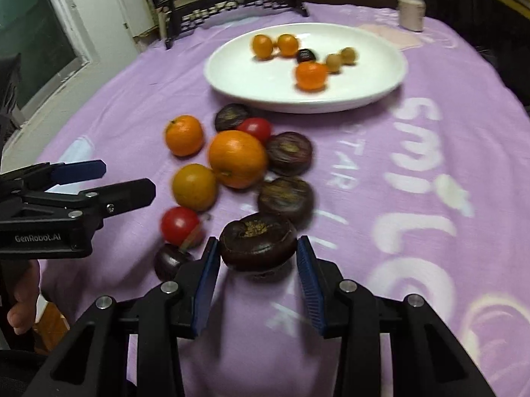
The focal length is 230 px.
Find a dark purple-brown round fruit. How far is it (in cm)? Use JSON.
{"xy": [257, 242], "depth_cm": 11.0}
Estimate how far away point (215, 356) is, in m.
0.110
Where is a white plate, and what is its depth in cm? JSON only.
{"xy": [241, 83], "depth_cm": 27.6}
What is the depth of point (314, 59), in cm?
25.5
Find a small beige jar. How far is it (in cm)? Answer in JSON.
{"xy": [410, 11], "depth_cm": 33.0}
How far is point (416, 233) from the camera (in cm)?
13.2
